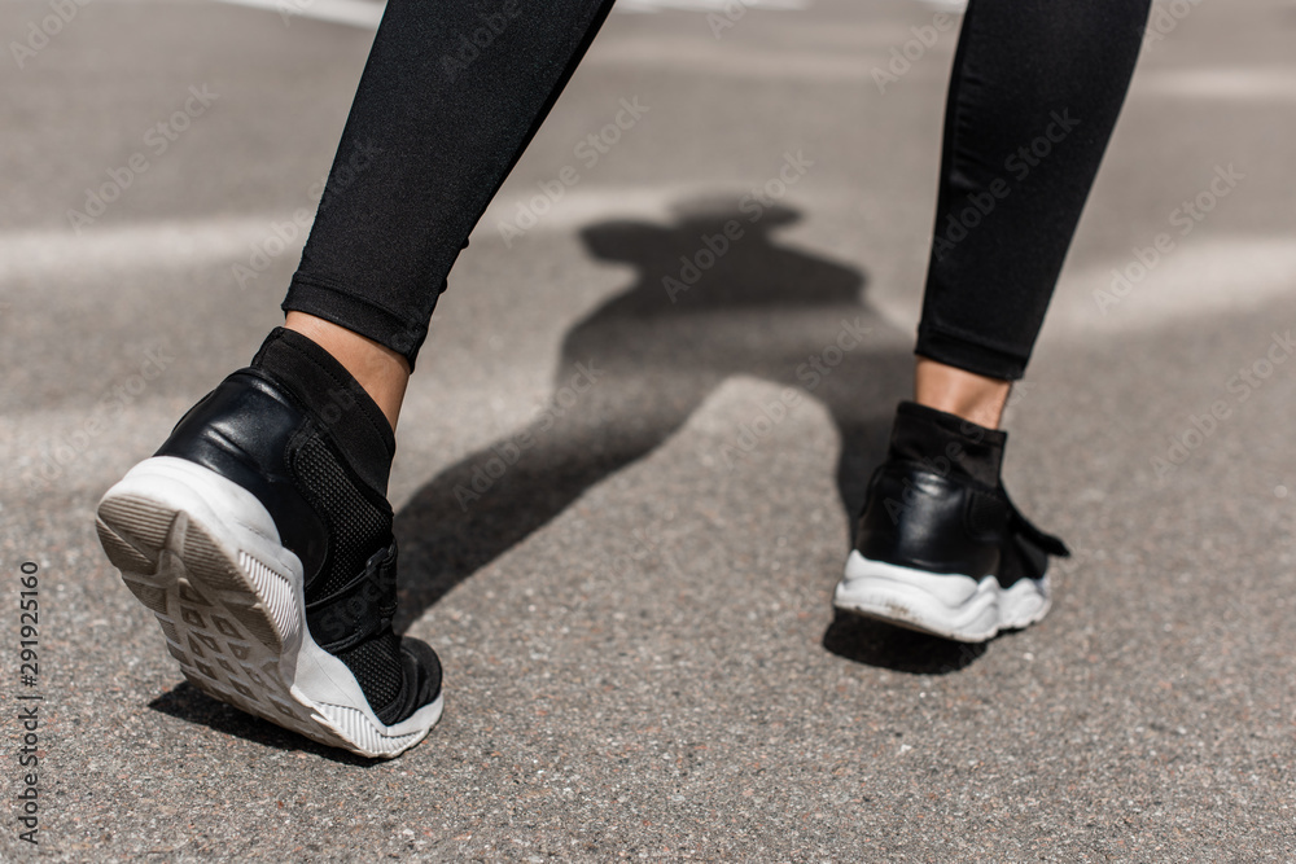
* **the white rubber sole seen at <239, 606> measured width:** 77 millimetres
